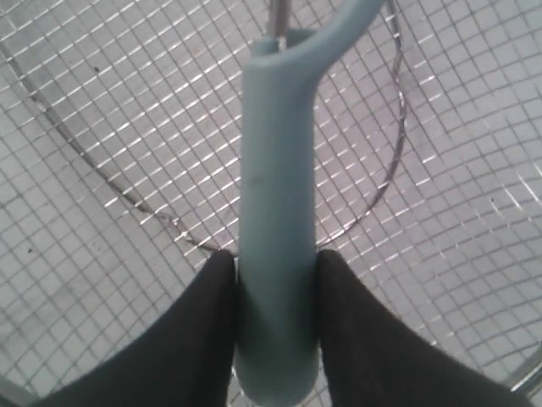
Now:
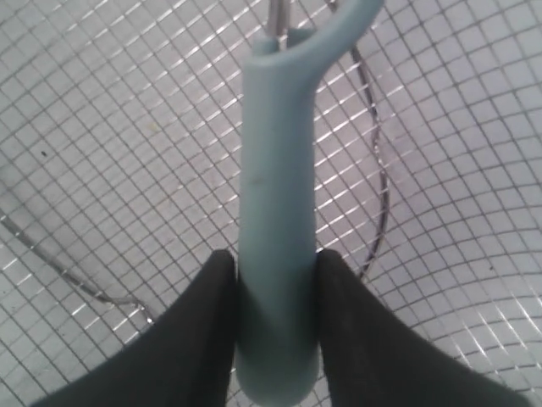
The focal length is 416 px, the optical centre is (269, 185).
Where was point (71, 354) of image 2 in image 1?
[110, 259]
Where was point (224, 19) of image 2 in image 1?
out of view
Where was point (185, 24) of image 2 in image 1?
out of view
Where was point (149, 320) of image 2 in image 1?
[184, 234]
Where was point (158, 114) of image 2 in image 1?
[207, 37]
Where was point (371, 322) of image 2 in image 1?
on the gripper
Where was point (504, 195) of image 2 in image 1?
[510, 132]
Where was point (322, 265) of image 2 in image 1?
on the gripper
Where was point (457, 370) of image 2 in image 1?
on the gripper
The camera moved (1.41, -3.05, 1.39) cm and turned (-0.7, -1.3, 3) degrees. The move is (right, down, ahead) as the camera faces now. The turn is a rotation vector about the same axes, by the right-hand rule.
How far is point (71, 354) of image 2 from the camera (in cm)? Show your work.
Same point in image 1: (110, 259)
Lens distortion: small
With the camera's turn undone = (110, 259) rotated by (0.7, 1.3, -3) degrees = (125, 261)
Disparity in y = 261 - 354 = -93 px
Pixels from centre = 261 - 185 = 76 px
Depth = (focal length * move down - pixels from centre * move ahead) / disparity = (416 * (-3.05) - 76 * 1.39) / (-93) = (-1268.8 - 105.64) / (-93) = -1374.44 / (-93) = 14.8 cm
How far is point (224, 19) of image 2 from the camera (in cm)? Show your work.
Same point in image 1: out of view, so can't triangulate
Depth by eye ≈ 12.9 cm
